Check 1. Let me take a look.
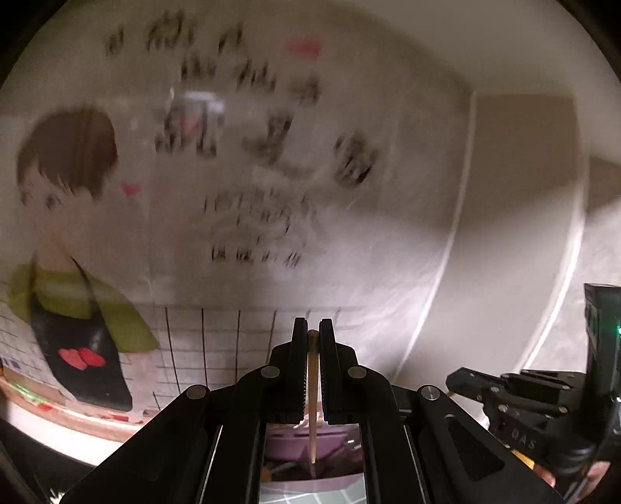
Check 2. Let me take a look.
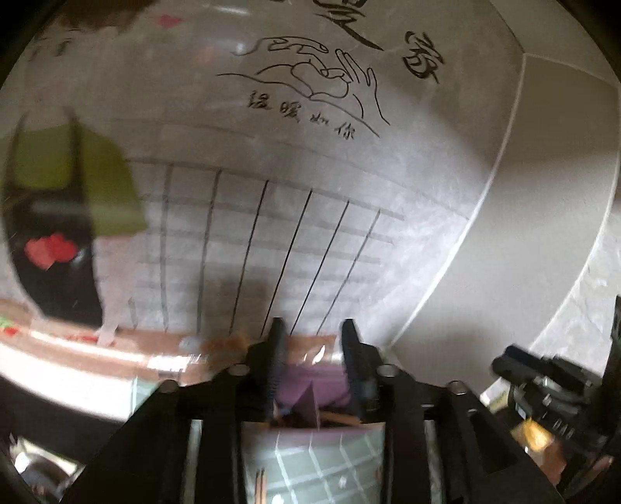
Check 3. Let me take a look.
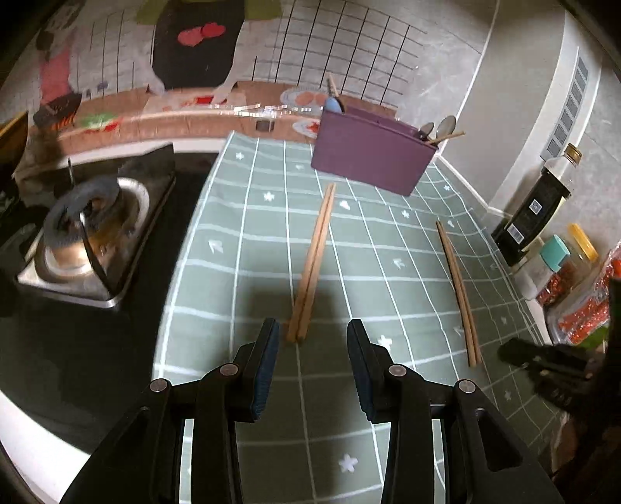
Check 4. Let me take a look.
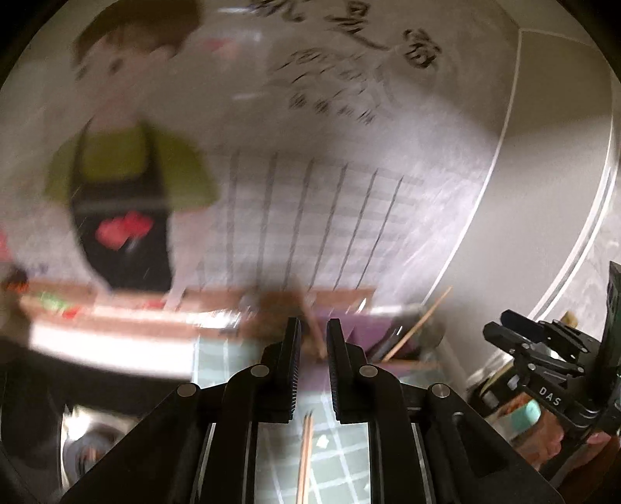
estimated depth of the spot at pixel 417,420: 6.5 centimetres.
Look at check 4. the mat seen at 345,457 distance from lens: 25.8 centimetres.
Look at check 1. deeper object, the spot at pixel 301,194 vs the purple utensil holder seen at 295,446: The purple utensil holder seen at 295,446.
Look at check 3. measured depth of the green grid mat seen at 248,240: 23.4 centimetres.
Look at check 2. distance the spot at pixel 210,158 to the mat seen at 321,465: 39.5 centimetres.
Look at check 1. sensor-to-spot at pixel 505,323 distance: 23.8 centimetres.
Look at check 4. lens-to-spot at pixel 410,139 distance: 25.0 centimetres.
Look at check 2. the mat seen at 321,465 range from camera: 25.1 centimetres.
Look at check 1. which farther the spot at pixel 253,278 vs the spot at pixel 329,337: The spot at pixel 253,278.
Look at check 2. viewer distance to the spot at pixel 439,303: 35.4 centimetres.
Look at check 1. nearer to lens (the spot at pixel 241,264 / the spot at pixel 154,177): The spot at pixel 154,177.
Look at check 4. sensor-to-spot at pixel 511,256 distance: 27.7 centimetres.
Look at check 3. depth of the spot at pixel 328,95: 36.0 centimetres.
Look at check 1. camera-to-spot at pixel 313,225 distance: 24.5 centimetres.
